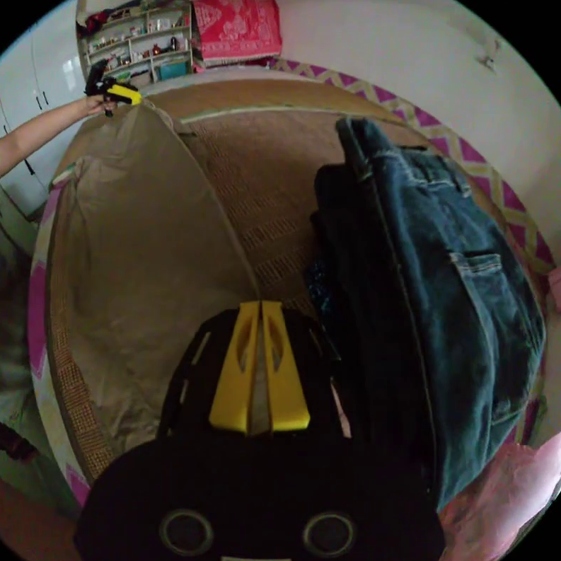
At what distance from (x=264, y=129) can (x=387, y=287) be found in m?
0.733

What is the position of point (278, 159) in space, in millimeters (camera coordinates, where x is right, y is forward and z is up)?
(0, 515, 344)

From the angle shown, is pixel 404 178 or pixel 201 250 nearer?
pixel 404 178

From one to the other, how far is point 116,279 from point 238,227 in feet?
0.804

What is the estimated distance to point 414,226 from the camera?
0.164m

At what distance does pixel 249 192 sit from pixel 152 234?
0.740 ft

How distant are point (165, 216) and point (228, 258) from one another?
168mm

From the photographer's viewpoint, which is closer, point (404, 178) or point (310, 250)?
point (404, 178)

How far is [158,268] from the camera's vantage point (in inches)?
11.70

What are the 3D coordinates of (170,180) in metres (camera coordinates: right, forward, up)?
(-0.251, 0.393, 0.243)

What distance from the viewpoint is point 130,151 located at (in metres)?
0.442

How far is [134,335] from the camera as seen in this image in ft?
0.792

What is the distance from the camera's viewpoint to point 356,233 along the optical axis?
20.5cm

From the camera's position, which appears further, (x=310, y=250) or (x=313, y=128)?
(x=313, y=128)

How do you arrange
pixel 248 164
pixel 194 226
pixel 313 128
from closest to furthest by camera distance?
pixel 194 226 < pixel 248 164 < pixel 313 128

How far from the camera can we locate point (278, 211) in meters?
0.407

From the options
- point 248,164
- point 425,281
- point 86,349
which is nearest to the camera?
point 425,281

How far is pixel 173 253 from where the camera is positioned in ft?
1.035

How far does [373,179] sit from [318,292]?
0.180 meters

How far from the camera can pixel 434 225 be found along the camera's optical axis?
168mm

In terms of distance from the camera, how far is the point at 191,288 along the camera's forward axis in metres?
0.293

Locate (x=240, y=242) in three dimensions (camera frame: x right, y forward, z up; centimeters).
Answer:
(-7.3, 35.6, 7.0)

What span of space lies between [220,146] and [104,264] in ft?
1.538
